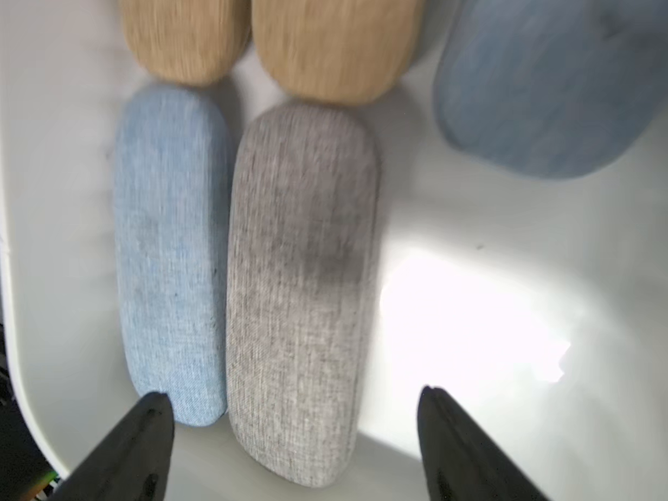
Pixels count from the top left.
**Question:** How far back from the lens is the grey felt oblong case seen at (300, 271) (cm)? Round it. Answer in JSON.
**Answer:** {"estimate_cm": 14}

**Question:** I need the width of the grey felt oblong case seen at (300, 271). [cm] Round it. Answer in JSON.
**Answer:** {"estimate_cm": 6}

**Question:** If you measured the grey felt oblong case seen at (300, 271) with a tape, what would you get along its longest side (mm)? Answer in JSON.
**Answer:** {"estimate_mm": 158}

